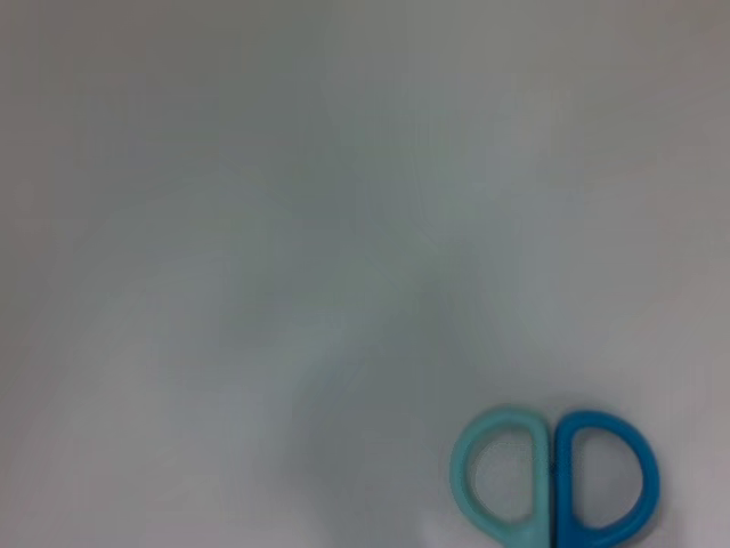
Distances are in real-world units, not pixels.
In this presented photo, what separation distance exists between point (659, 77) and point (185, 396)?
0.161m

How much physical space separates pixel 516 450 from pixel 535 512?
0.054 ft

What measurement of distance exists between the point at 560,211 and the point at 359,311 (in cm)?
6.3

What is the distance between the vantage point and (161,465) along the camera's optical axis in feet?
0.654

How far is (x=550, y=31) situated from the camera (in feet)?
0.641

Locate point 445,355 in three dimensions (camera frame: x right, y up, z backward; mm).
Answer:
(21, -23, -194)

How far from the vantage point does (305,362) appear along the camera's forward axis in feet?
0.647

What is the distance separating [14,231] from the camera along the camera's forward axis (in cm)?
20.6

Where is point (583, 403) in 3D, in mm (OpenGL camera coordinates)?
(58, -35, -191)

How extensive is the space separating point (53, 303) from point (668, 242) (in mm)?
176

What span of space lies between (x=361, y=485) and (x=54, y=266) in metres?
0.110

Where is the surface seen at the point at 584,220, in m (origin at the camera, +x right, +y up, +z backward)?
(0.059, 0.015, -0.193)

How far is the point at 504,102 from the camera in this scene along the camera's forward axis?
19.6 cm

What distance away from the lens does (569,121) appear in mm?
194

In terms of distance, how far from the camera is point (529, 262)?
193 mm

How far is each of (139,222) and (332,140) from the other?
6.1 centimetres

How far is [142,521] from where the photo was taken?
19.9 centimetres

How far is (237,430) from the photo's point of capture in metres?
0.198
